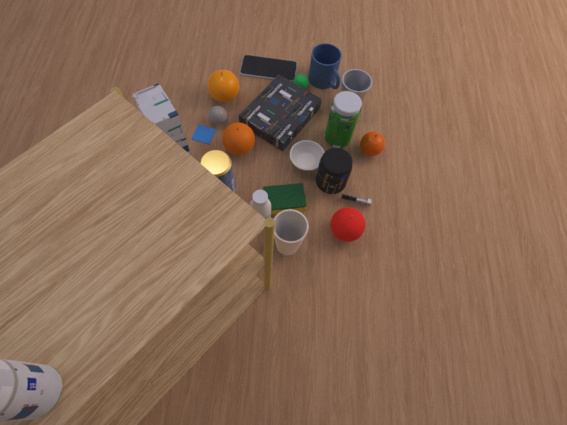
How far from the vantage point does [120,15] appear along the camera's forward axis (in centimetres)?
114.1

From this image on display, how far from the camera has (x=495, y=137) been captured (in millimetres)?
1015

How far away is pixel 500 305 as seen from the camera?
827 millimetres

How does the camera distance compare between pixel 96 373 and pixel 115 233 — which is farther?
pixel 115 233

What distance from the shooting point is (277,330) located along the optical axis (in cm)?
78.5

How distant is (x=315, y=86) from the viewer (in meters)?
1.06

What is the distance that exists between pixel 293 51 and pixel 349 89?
10.55 inches

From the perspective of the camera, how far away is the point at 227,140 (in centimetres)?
90.4

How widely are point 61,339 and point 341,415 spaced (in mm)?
515

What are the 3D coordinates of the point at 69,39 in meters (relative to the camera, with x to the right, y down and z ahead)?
(-0.599, -0.484, 1.092)

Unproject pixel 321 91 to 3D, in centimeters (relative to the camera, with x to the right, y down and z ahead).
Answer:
(10.2, -32.5, 105.3)

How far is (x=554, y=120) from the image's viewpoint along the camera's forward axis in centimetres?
104.7

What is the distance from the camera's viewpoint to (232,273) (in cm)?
65.3

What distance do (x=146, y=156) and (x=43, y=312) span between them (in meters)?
0.23

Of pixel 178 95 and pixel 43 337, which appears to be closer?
pixel 43 337

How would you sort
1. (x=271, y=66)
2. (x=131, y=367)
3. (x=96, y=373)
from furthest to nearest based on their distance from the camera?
(x=271, y=66) > (x=131, y=367) > (x=96, y=373)

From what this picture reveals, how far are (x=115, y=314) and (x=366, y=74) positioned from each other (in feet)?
2.61
